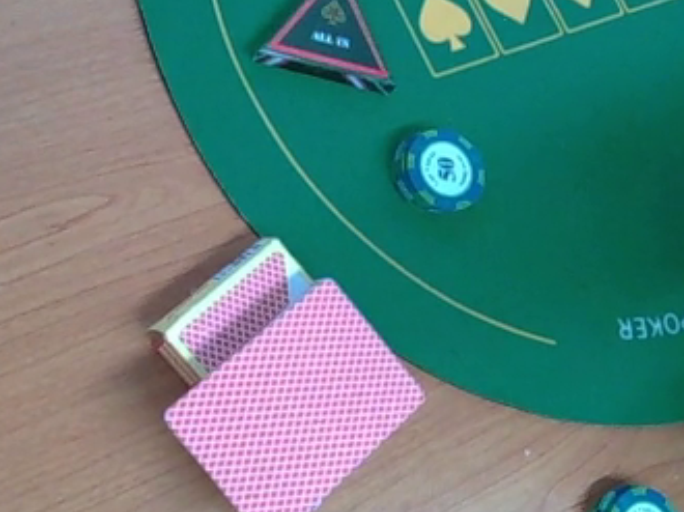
If you crop this photo a little at a time from the bottom edge, which of the red-backed card deck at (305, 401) or the dark triangular button at (324, 42) gets cut off first? Answer in JSON.
=> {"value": "the red-backed card deck"}
Turn the image a quarter turn counterclockwise. Which of the dark triangular button at (324, 42) or the red-backed card deck would then be further right? Answer in JSON.
=> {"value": "the red-backed card deck"}
